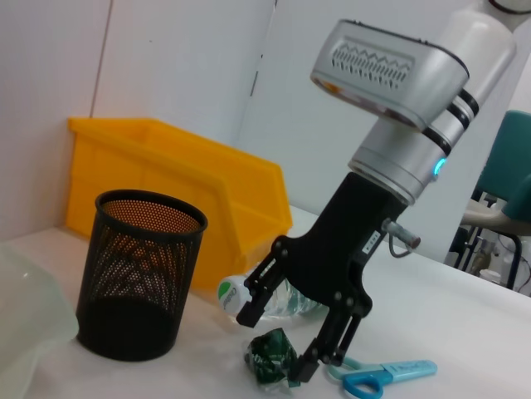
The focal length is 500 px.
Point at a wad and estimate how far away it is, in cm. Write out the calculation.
Location: (273, 359)
Edges: (255, 375), (295, 352)
Apparent span = √((295 - 255)² + (375 - 352)²) = 46 px
Real span ≈ 3.5 cm
Depth = focal length × real span / apparent span = 500 × 3.5 / 46 = 38.0 cm
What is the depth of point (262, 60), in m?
0.866
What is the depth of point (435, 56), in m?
0.307
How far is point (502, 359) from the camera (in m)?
0.540
